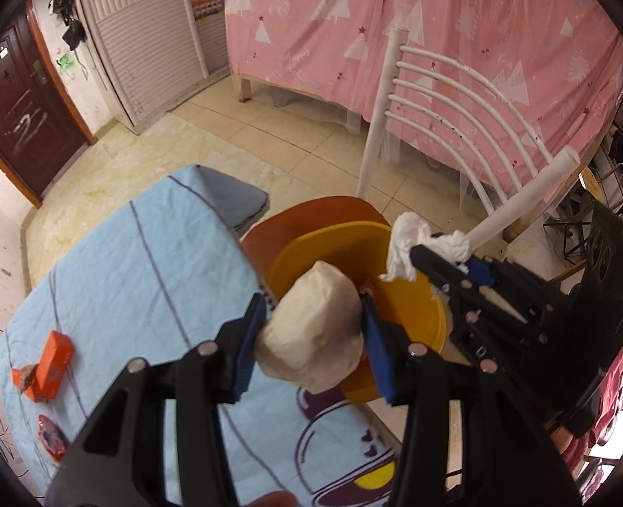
What depth would a depth sensor at the camera report for the spot at column 228, row 392?
A: 2.6 in
B: 1.8 in
=> A: 2.6 in
For this photo, is the spot at column 118, row 264 or the spot at column 175, row 78 closer to the camera?
A: the spot at column 175, row 78
B: the spot at column 118, row 264
=> B: the spot at column 118, row 264
So how far away from us is the spot at column 289, row 190 in this picture?
A: 65.5 in
B: 93.4 in
C: 45.9 in
D: 32.2 in
=> C: 45.9 in
Camera distance of the spot at column 149, row 177?
A: 157.5 in
B: 48.4 in
C: 87.3 in
=> B: 48.4 in
Tell me how far it is between the spot at column 175, row 78 and the spot at column 239, row 276.
A: 148.2 in
B: 81.6 in
C: 45.0 in
D: 24.8 in
=> B: 81.6 in
which one closer to camera, the spot at column 374, row 261 or the spot at column 239, row 276?
A: the spot at column 239, row 276
B: the spot at column 374, row 261
=> A: the spot at column 239, row 276
distance from the spot at column 374, row 261 to the spot at column 228, row 392?
A: 14.5 in
B: 27.0 in
C: 7.8 in
=> A: 14.5 in
